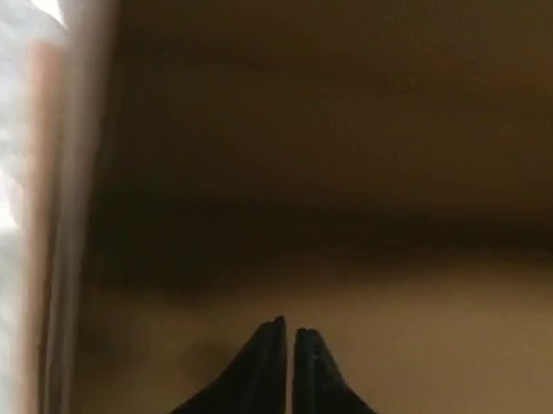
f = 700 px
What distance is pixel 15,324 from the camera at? About 22.5 centimetres
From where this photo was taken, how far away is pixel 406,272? About 27.3 centimetres
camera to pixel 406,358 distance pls About 24.9 centimetres
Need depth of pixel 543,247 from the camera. About 30.1 centimetres
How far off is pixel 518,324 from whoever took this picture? About 27.0 centimetres
